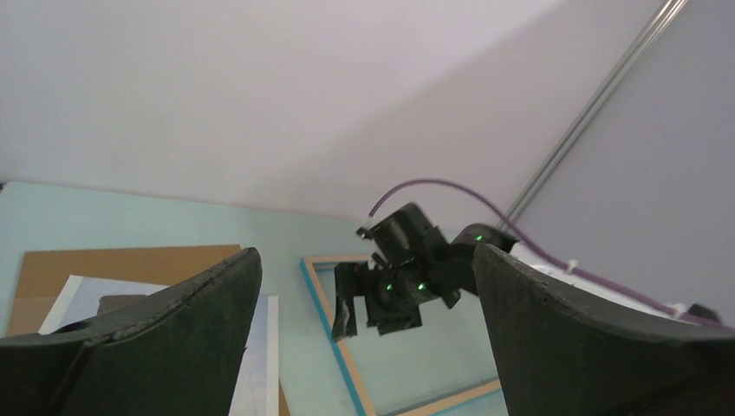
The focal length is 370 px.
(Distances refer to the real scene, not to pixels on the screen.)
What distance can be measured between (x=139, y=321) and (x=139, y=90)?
2.113 ft

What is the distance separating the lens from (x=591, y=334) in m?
0.07

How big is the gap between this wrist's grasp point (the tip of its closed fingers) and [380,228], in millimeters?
298

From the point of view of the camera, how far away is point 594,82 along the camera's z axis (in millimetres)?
885

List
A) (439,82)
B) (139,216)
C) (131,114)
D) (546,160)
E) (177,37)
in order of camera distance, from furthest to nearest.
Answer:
(546,160), (439,82), (139,216), (131,114), (177,37)

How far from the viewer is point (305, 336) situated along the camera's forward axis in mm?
606

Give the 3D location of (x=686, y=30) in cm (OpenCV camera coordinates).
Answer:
(67.2, -38.0, 78.4)

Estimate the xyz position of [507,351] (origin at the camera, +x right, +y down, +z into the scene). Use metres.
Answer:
(0.042, 0.043, 0.114)

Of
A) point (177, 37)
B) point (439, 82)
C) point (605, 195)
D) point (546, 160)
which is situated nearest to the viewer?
point (177, 37)

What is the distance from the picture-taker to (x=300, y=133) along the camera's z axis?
726 millimetres

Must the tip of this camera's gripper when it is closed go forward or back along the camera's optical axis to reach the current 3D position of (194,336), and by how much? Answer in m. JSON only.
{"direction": "back", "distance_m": 0.055}

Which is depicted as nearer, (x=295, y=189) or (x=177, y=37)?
(x=177, y=37)

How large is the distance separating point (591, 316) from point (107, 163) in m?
0.77

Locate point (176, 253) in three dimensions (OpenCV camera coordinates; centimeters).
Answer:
(-32.9, 7.5, 63.1)

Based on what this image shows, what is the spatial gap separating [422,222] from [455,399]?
1.169 ft

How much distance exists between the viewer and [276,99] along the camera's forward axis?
66.9 centimetres

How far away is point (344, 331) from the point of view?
50.6 cm

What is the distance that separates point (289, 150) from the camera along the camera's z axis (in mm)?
743

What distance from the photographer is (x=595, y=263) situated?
0.89m

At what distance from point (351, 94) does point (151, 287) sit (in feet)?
1.55

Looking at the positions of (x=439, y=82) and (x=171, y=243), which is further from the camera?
(x=439, y=82)

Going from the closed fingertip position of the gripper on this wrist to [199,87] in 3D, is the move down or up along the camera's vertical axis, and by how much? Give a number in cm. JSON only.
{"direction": "up", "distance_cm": 22.1}

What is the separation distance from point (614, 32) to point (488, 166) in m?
0.39

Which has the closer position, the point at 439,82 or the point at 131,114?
the point at 131,114

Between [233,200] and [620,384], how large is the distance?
78.8cm

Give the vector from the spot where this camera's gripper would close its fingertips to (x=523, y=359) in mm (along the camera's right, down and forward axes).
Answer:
(44, 24, -47)

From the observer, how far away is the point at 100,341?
0.202ft
